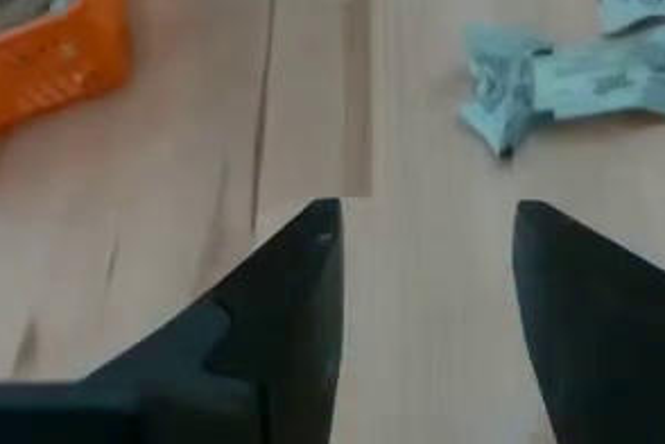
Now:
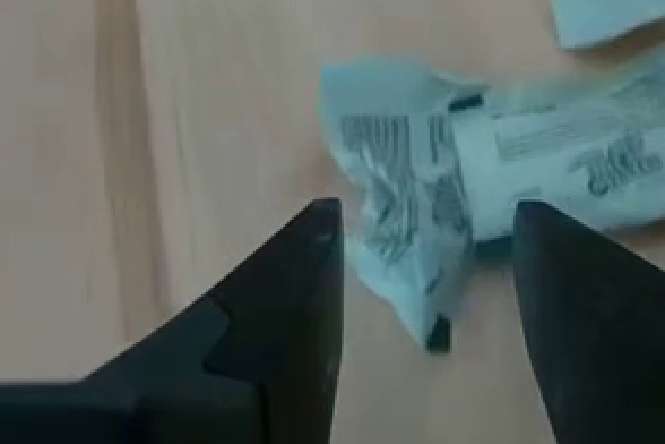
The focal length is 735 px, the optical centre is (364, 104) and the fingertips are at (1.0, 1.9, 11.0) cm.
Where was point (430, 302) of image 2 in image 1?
[506, 134]
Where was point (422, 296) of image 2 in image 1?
[502, 129]
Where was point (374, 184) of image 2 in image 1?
[487, 78]
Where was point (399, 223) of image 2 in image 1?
[496, 95]
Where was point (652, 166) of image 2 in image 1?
[629, 84]
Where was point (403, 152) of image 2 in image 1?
[505, 71]
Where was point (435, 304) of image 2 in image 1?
[508, 136]
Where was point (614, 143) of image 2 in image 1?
[612, 74]
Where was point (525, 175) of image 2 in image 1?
[565, 83]
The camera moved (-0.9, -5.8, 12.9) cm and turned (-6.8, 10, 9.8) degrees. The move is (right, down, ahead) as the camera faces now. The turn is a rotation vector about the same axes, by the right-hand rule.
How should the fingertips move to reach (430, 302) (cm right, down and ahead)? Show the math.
Match in image 1: (506, 134)
Lens distortion: small
Corrected for the turn = (506, 134) rotated by (6.8, -10, -9.8) degrees = (372, 34)
Parallax in y = 34 - 302 = -268 px
Pixels from centre = 34 - 104 = -70 px
Depth = (focal length * move down - pixels from centre * move ahead) / parallax = (735 * (-5.8) - (-70) * 12.9) / (-268) = (-4263 - (-903)) / (-268) = -3360 / (-268) = 12.5 cm
Right of the camera = (x - centre x) * depth / focal length = (430 - 364) * 12.5 / 735 = 1.1 cm
Down from the camera = (y - centre y) * depth / focal length = (302 - 104) * 12.5 / 735 = 3.4 cm
From the fingertips = (right, down, depth) - fingertips = (1.1, 3.4, 12.5) - (1.0, 1.9, 11.0) = (0.1, 1.5, 1.5) cm
Between the fingers? no
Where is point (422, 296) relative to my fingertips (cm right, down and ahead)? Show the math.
Match in image 1: (502, 129)
Lens distortion: small
Corrected for the turn = (502, 129) rotated by (6.8, -10, -9.8) degrees = (368, 29)
Parallax in y = 29 - 296 = -267 px
Pixels from centre = 29 - 104 = -75 px
Depth = (focal length * move down - pixels from centre * move ahead) / parallax = (735 * (-5.8) - (-75) * 12.9) / (-267) = (-4263 - (-967.5)) / (-267) = -3295.5 / (-267) = 12.3 cm
Right of the camera = (x - centre x) * depth / focal length = (422 - 364) * 12.3 / 735 = 1.0 cm
Down from the camera = (y - centre y) * depth / focal length = (296 - 104) * 12.3 / 735 = 3.2 cm
From the fingertips = (right, down, depth) - fingertips = (1.0, 3.2, 12.3) - (1.0, 1.9, 11.0) = (0.0, 1.3, 1.3) cm
Between the fingers? maybe
